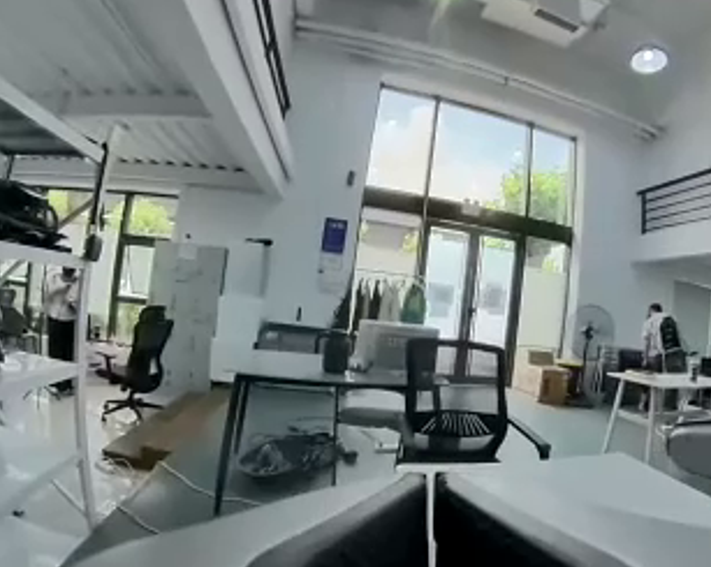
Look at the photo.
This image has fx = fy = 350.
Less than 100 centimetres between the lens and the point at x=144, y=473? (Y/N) N
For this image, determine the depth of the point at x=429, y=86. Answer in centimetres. 532.4 centimetres
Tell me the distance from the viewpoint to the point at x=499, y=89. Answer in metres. 5.294 metres
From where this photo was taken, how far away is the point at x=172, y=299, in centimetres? 465.2 centimetres
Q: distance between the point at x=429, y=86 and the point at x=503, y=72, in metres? 1.236 metres
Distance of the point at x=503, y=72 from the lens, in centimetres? 491.9 centimetres
